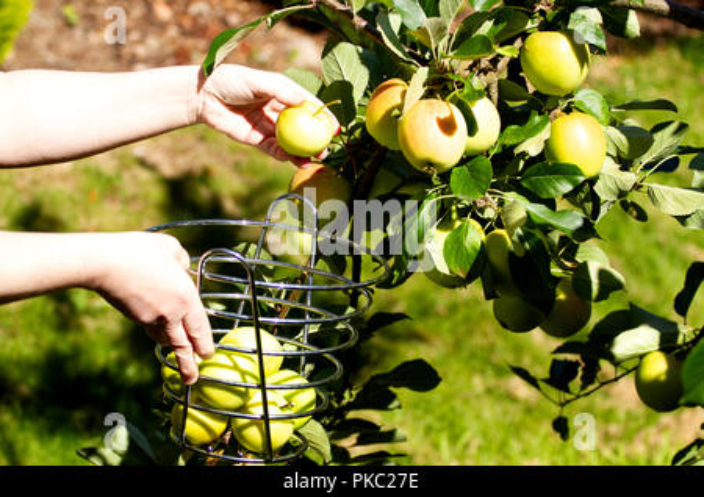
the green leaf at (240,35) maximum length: 0.13 metres
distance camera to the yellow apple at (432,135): 1.17 metres
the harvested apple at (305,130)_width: 0.07 metres
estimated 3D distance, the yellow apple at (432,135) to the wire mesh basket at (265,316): 0.37 metres
